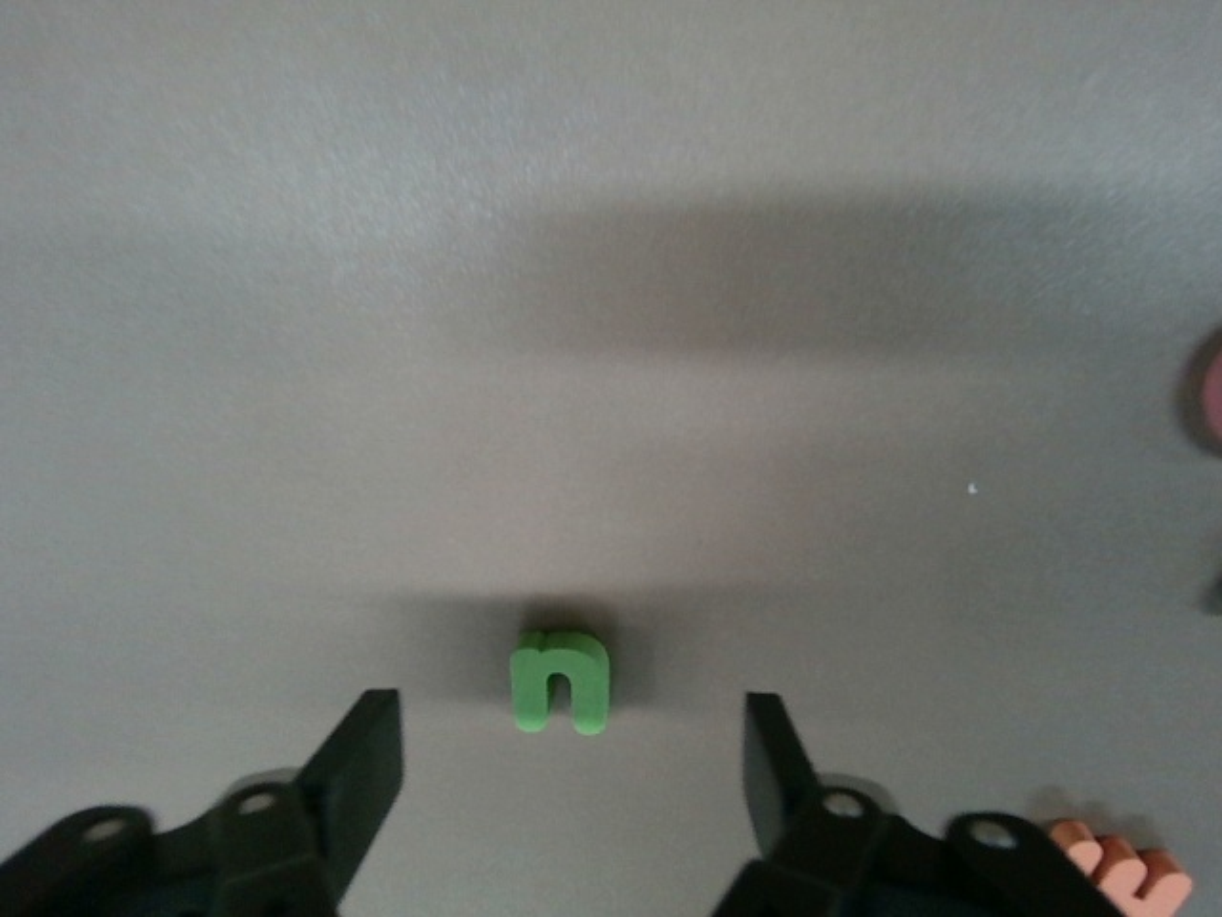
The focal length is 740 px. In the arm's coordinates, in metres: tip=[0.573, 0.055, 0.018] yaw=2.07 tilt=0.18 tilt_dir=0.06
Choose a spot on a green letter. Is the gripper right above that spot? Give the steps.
Green letter: pixel (545, 658)
Spot straight below the gripper: (579, 706)
Gap right in the picture ≈ -0.008 m
Gap up in the picture ≈ 0.012 m
Picture right, in the arm's axes = (cos(yaw), sin(yaw)) = (cos(2.07), sin(2.07)) = (-0.479, 0.878)
Picture up, in the arm's axes = (-sin(yaw), cos(yaw)) = (-0.878, -0.479)
Move = gap right · picture right + gap up · picture up = -0.008 · (-0.479, 0.878) + 0.012 · (-0.878, -0.479) = (-0.007, -0.013) m
Goal = tip + move = (0.573, 0.055) + (-0.007, -0.013) = (0.566, 0.042) m
Distance to move = √((-0.007)² + (-0.013)²) = 0.015 m
Lined up (within 0.02 m)? 0.015 < 0.02, so yes
